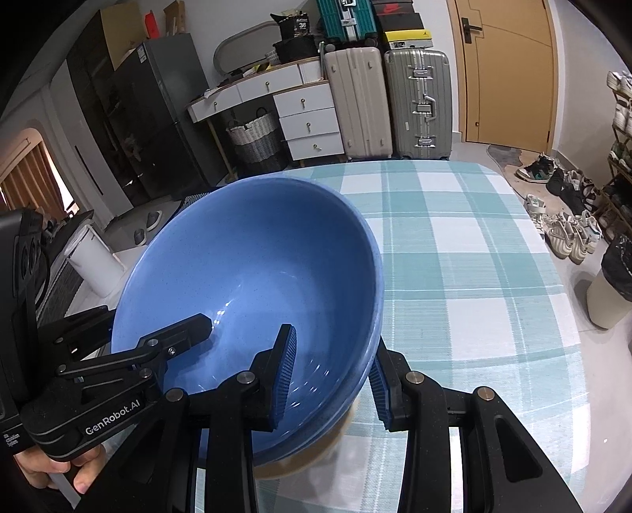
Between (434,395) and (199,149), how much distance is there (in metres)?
1.972

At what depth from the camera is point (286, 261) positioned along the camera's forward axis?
0.583 feet

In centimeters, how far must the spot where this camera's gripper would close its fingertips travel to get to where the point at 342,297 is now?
2.6

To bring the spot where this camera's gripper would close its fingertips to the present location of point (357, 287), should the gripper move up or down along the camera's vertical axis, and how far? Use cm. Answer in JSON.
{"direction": "up", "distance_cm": 2.9}

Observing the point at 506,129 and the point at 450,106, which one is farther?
the point at 506,129

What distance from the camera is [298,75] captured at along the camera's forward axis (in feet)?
3.278

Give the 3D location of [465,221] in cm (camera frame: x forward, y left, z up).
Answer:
(31.5, -20.5, 7.5)

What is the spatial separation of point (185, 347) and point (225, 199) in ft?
0.351

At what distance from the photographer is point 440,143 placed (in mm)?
1143

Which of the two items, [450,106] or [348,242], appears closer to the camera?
[348,242]

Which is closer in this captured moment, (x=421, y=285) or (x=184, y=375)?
(x=184, y=375)

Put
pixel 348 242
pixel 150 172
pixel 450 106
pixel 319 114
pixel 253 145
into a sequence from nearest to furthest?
1. pixel 348 242
2. pixel 450 106
3. pixel 319 114
4. pixel 253 145
5. pixel 150 172

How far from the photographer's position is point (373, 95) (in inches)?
40.41

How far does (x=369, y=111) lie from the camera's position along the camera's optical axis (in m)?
1.109

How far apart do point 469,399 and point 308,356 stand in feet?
0.334

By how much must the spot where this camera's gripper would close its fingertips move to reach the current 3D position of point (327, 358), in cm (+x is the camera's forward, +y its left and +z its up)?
(1.0, 0.2, -1.5)

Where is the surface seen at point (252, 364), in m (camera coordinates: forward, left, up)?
(0.086, 0.029, -0.036)

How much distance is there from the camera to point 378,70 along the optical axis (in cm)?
90.1

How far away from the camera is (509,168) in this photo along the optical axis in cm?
115.1

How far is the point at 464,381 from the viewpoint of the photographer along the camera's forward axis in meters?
0.183

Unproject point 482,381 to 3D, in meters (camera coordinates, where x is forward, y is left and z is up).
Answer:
(0.177, -0.145, -0.103)

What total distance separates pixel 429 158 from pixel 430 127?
204mm

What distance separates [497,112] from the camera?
119.0 centimetres

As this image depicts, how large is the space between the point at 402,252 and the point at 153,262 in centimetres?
27.6

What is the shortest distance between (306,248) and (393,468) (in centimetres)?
19.7

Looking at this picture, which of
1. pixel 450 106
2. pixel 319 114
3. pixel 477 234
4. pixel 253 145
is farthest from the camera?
pixel 253 145

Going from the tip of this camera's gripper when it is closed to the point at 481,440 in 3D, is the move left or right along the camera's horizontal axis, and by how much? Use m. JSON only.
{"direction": "right", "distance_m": 0.043}
